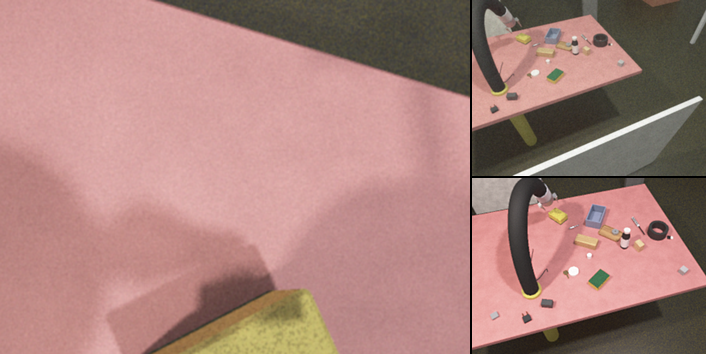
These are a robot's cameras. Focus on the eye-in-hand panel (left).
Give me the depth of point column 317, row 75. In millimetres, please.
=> 254 millimeters
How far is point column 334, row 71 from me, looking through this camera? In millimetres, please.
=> 257 millimeters
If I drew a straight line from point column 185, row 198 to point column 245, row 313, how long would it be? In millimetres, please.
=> 54 millimeters
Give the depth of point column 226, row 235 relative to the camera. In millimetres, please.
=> 229 millimeters
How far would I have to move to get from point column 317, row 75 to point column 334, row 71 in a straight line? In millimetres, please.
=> 8 millimeters
